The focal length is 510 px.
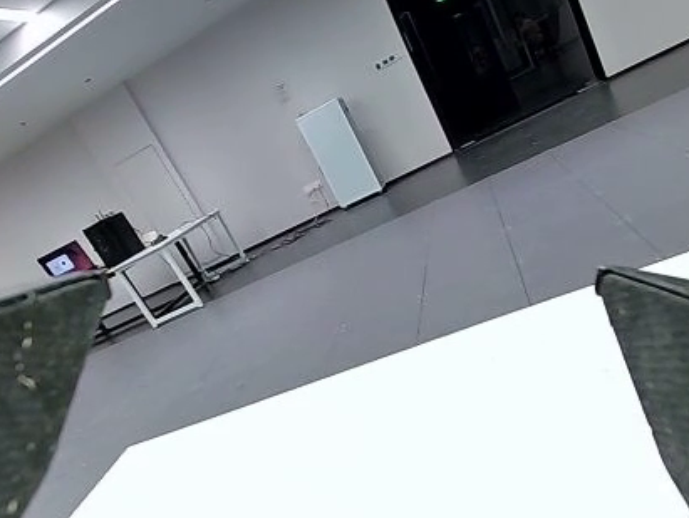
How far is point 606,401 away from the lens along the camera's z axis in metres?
0.338

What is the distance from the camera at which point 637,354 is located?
8.0 centimetres

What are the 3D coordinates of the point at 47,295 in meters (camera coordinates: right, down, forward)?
(-0.044, 0.006, 0.079)

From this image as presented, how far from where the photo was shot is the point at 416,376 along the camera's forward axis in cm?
51.7

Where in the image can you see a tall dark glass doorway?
(483,0)

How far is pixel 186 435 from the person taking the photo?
713 mm

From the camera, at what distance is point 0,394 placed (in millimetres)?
69

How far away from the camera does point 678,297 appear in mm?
68

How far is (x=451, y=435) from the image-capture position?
1.291 feet

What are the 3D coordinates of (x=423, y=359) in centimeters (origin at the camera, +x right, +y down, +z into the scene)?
(8.6, 11.0, 54.7)

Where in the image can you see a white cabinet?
[332,153]

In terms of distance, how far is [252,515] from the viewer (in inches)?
17.18

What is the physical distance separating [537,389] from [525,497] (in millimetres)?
110

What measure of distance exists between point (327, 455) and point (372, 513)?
0.112 m

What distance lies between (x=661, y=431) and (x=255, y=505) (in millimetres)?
437
